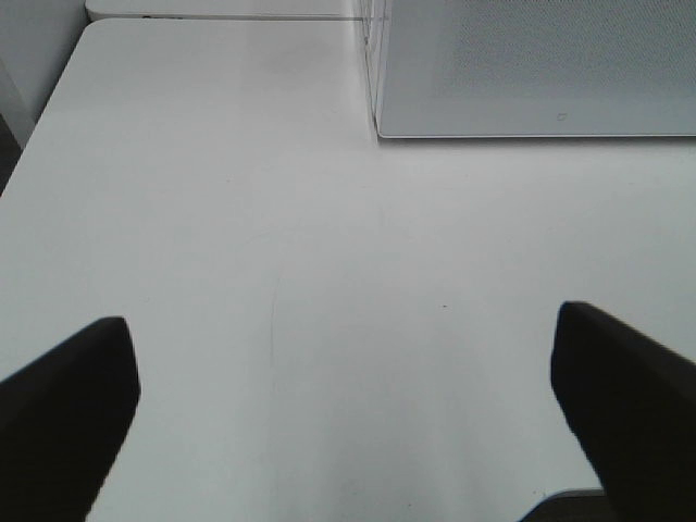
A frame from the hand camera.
> Point 418,489 or point 28,286, which one's closer? Answer in a sentence.
Of point 28,286 and point 418,489, nearest the camera position is point 418,489.
> Give the depth of point 257,495 relative to the camera. Report lengths in mm. Answer in a sentence.
The camera is separated from point 257,495 by 339 mm.
> checking depth order, point 684,232 or point 601,381 nearer the camera? Answer in a sentence.
When point 684,232 and point 601,381 are compared by distance to the camera, the closer is point 601,381.
> Tell me the distance from the viewpoint to point 196,411. Report lengths in mm. Answer in a sentence.
In camera coordinates, point 196,411 has a depth of 373 mm.
> In this image, is point 593,472 over 800 mm away from the camera? Yes or no?
no
> Point 593,472 from point 601,381, distance? Report lengths in mm. Answer in a sentence.
Point 593,472 and point 601,381 are 303 mm apart.
